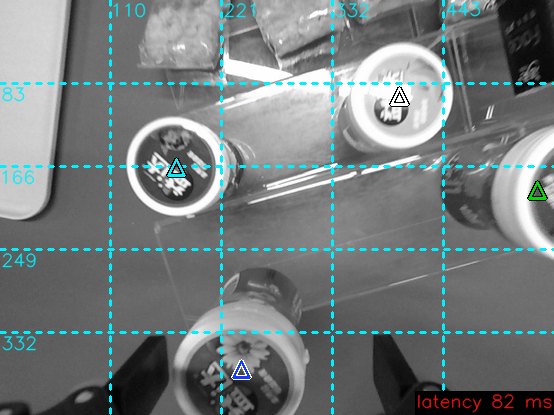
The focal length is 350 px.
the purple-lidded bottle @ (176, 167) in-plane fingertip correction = left: 2 inches, up: 3 inches
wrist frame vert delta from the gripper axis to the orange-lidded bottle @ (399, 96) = up: 4 inches
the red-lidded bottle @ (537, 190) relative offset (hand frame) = right: 4 inches, up: 3 inches, back: 1 inch
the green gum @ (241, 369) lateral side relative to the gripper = left
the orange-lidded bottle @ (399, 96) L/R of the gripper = right
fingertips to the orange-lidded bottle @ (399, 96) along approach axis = 2 inches
